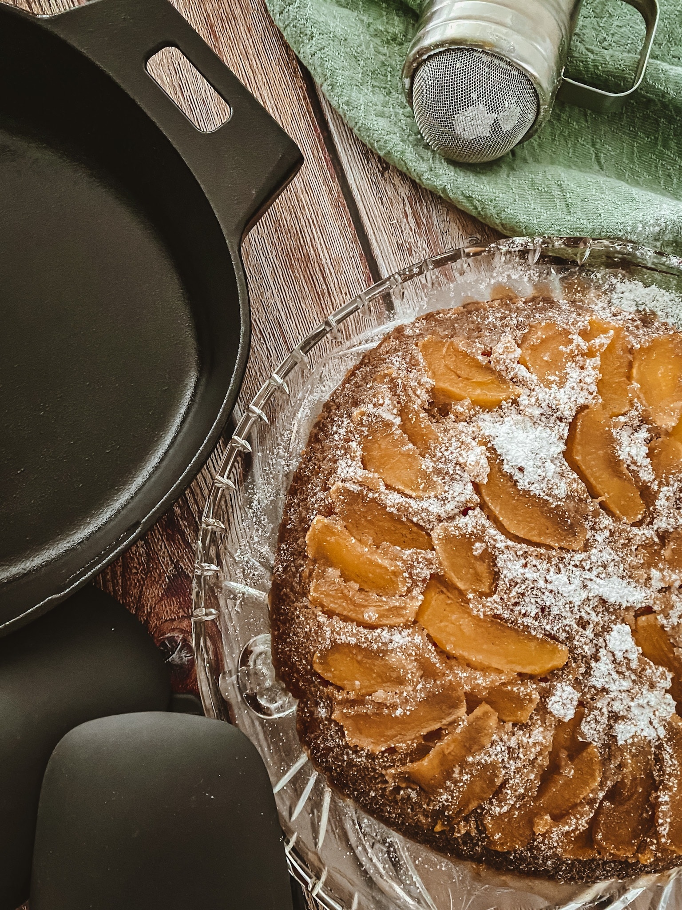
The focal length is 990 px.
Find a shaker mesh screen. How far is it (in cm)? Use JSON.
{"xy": [472, 104], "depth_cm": 50.4}
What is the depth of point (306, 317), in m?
0.543
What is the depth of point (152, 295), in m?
0.541
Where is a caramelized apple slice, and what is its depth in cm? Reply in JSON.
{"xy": [484, 634], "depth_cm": 42.5}
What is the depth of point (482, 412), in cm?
45.3
